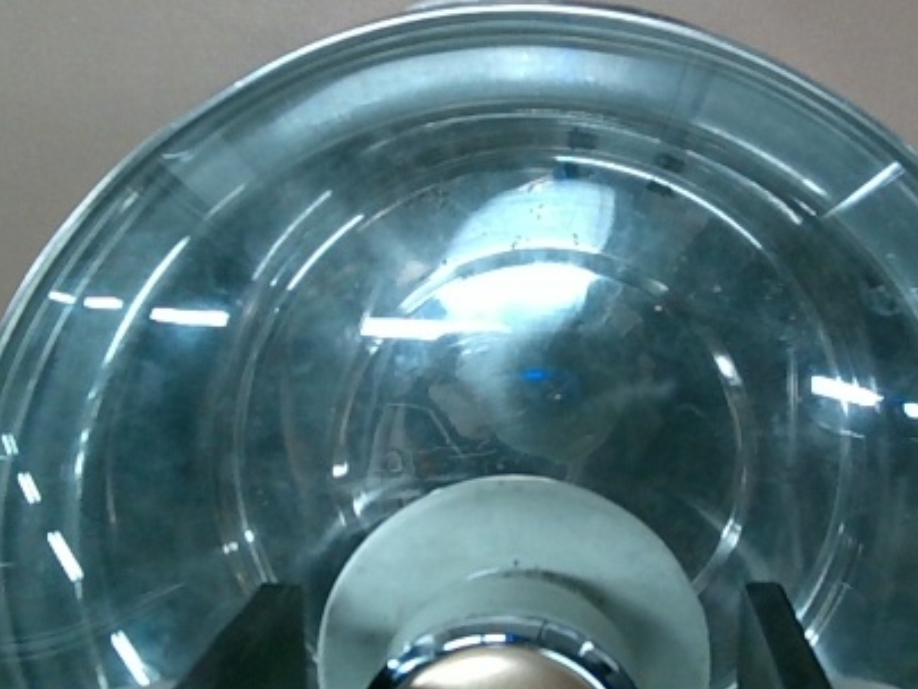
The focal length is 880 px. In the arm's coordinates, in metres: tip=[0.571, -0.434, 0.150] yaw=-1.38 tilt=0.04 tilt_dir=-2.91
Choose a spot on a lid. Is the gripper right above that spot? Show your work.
Lid: at (524, 479)
Where the gripper would land: (521, 613)
Gap right in the picture ≈ 0.002 m
Gap up in the picture ≈ 0.029 m
Picture right, in the arm's axes = (cos(yaw), sin(yaw)) = (cos(-1.38), sin(-1.38)) = (0.190, -0.982)
Picture up, in the arm's axes = (-sin(yaw), cos(yaw)) = (0.982, 0.190)
Move = gap right × picture right + gap up × picture up = 0.002 × (0.190, -0.982) + 0.029 × (0.982, 0.190) = (0.029, 0.004) m
Target = tip + move = (0.571, -0.434) + (0.029, 0.004) = (0.600, -0.430) m
Distance to move = √(0.029² + 0.004²) = 0.029 m
Lined up (within 0.02 m)? 0.029 ≥ 0.02, so no
